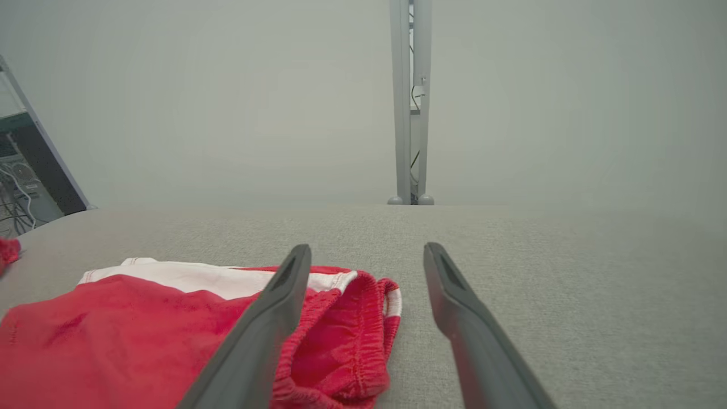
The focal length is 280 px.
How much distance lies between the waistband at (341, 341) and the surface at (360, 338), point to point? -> approximately 1.3 cm
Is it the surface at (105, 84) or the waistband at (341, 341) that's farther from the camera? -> the surface at (105, 84)
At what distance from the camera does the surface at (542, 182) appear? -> approximately 63.3 cm
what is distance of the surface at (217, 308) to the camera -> approximately 22.2 cm
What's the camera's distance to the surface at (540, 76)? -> approximately 52.6 cm
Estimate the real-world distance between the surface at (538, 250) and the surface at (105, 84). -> approximately 96.6 cm
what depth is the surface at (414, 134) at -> approximately 63.4 cm
